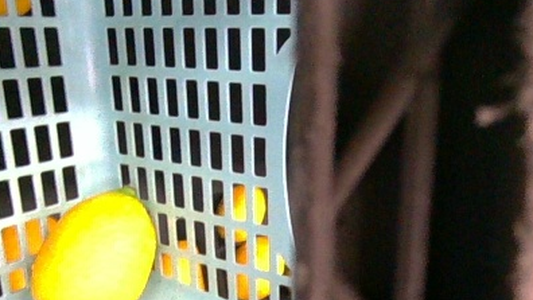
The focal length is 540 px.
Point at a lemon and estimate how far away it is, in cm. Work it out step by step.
Position in the image: (93, 261)
Opposite edges: (32, 294), (155, 233)
Apparent size = sqrt((155 - 32)**2 + (294 - 233)**2) = 137 px
Real size ~ 7.8 cm
Depth = focal length * real size / apparent size = 540 * 7.8 / 137 = 30.7 cm
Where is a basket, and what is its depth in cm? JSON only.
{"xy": [85, 30], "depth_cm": 31.9}
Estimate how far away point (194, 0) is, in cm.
27.5
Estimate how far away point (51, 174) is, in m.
0.323
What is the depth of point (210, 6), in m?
0.274
